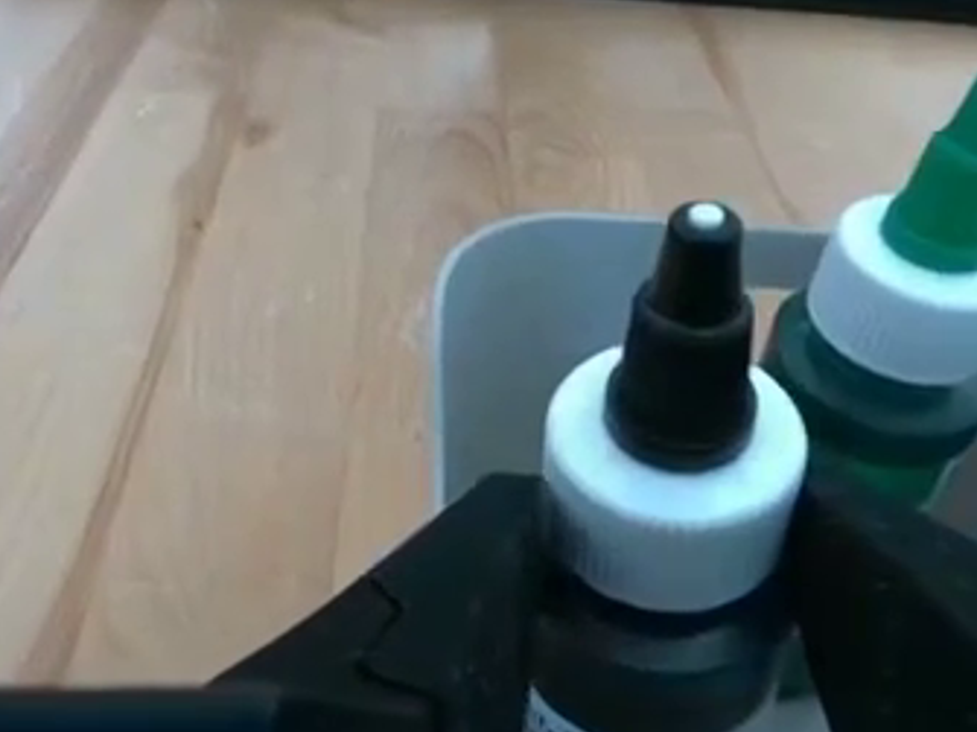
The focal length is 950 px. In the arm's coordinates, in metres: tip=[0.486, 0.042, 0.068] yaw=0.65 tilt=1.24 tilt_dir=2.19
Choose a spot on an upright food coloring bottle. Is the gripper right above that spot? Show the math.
Upright food coloring bottle: pixel (663, 546)
Spot straight below the gripper: (664, 494)
Offset right in the picture ≈ -0.003 m
Offset up in the picture ≈ -0.018 m
Picture right, in the arm's axes = (cos(yaw), sin(yaw)) = (cos(0.65), sin(0.65)) = (0.796, 0.605)
Picture up, in the arm's axes = (-sin(yaw), cos(yaw)) = (-0.605, 0.796)
Move = offset right · picture right + offset up · picture up = -0.003 · (0.796, 0.605) + (-0.018) · (-0.605, 0.796) = (0.009, -0.016) m
Target = tip + move = (0.486, 0.042) + (0.009, -0.016) = (0.495, 0.026) m
Distance to move = √(0.009² + (-0.016)²) = 0.018 m
Lined up (within 0.02 m)? 0.018 < 0.02, so yes
